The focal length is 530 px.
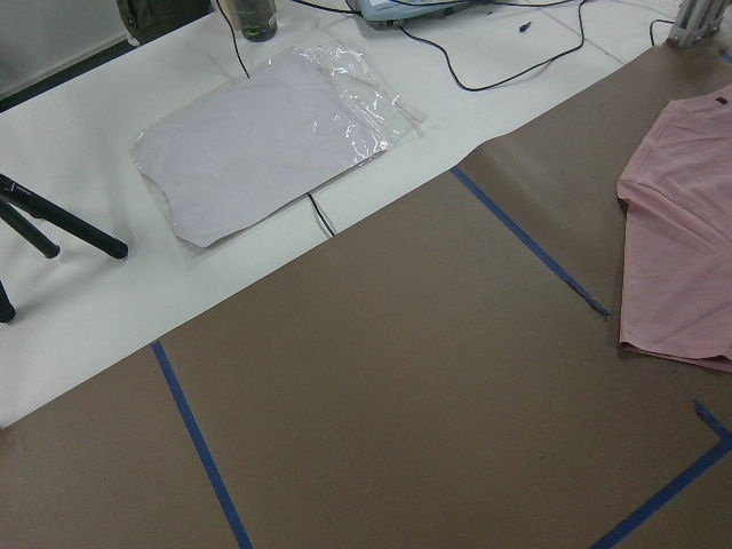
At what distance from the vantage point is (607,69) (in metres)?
0.864

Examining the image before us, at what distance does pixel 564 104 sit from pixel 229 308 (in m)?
0.495

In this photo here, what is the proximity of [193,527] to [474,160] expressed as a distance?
19.88 inches

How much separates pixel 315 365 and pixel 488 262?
0.219 m

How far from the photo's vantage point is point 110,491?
50.8 centimetres

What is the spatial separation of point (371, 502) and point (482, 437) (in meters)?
0.117

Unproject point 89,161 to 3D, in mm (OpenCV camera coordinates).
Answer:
(-465, -195, 893)

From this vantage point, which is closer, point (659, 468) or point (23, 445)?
point (659, 468)

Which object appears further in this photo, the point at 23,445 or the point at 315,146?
the point at 315,146

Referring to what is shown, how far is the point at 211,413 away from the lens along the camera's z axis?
537mm

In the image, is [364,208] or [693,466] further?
[364,208]

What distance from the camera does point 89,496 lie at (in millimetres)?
508

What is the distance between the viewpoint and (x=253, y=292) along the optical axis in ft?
1.980

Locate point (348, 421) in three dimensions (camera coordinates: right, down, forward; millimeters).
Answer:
(-18, 139, 516)

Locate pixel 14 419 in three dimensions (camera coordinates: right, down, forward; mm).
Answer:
(-443, 178, 665)

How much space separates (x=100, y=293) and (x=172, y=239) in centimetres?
12.4

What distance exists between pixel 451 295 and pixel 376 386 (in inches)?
4.98

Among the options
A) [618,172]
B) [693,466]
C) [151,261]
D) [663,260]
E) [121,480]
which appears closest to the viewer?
[693,466]

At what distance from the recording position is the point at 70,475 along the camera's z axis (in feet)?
1.709

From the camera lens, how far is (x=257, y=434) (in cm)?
52.0

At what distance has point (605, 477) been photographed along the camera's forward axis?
0.463 m

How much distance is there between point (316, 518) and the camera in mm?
474

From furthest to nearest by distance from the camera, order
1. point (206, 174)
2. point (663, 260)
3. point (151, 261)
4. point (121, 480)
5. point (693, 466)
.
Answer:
point (206, 174), point (151, 261), point (663, 260), point (121, 480), point (693, 466)
